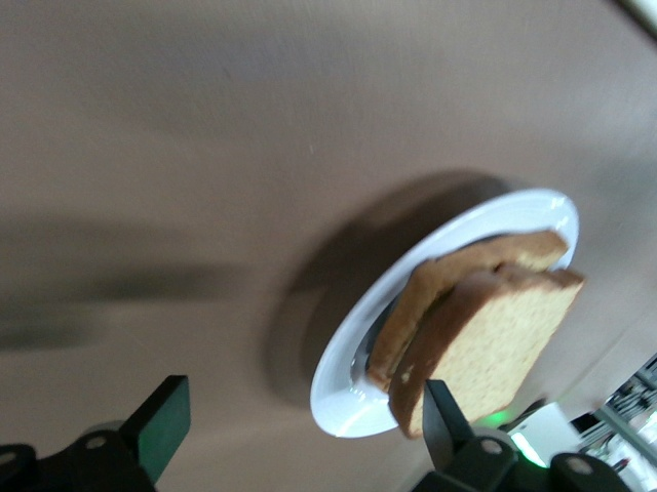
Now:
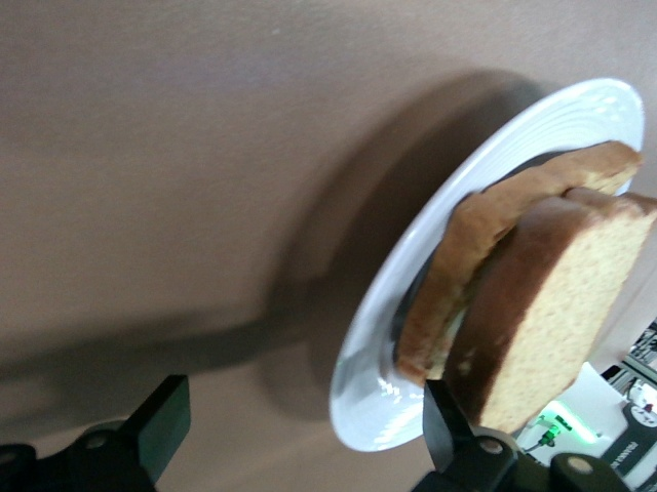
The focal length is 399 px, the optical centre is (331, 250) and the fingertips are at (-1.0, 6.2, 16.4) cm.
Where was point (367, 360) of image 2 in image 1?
[342, 365]
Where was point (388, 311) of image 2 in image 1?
[362, 331]
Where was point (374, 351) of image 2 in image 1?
[348, 359]
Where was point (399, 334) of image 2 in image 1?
[372, 349]
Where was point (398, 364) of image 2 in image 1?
[368, 371]
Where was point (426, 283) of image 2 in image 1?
[393, 315]
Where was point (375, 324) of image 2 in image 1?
[351, 339]
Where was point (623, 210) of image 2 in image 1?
[536, 285]
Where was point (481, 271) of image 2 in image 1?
[429, 313]
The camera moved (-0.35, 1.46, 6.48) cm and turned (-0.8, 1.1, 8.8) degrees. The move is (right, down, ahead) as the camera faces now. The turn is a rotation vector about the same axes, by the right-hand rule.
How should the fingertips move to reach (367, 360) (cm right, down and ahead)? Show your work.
Match in image 1: (342, 365)
Lens distortion: small
Corrected for the turn = (342, 365) rotated by (0.8, -1.1, -8.8) degrees = (351, 356)
Shift in x = 351 − 367 = -16 px
Pixels from centre = 351 − 331 = 20 px
Depth = (focal length × move right − pixels from centre × move ahead) ÷ shift = (399 × (-0.35) − 20 × 6.48) ÷ (-16) = (-139.65 − 129.6) ÷ (-16) = -269.25 ÷ (-16) = 16.8 cm
Right of the camera = (x − centre x) × depth ÷ focal length = (367 − 331) × 16.8 ÷ 399 = 1.5 cm
Down from the camera = (y − centre y) × depth ÷ focal length = (360 − 250) × 16.8 ÷ 399 = 4.6 cm
Offset = (right, down, depth) − fingertips = (1.5, 4.6, 16.8) − (-1.0, 6.2, 16.4) = (2.5, -1.6, 0.4) cm
Would closing now pinch that exact spot? maybe
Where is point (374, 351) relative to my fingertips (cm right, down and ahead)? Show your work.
Match in image 1: (348, 359)
Lens distortion: small
Corrected for the turn = (348, 359) rotated by (0.8, -1.1, -8.8) degrees = (356, 350)
Shift in x = 356 − 374 = -18 px
Pixels from centre = 356 − 331 = 25 px
Depth = (focal length × move right − pixels from centre × move ahead) ÷ shift = (399 × (-0.35) − 25 × 6.48) ÷ (-18) = (-139.65 − 162) ÷ (-18) = -301.65 ÷ (-18) = 16.8 cm
Right of the camera = (x − centre x) × depth ÷ focal length = (374 − 331) × 16.8 ÷ 399 = 1.8 cm
Down from the camera = (y − centre y) × depth ÷ focal length = (351 − 250) × 16.8 ÷ 399 = 4.3 cm
Offset = (right, down, depth) − fingertips = (1.8, 4.3, 16.8) − (-1.0, 6.2, 16.4) = (2.8, -1.9, 0.4) cm
Would closing now pinch that exact spot? no
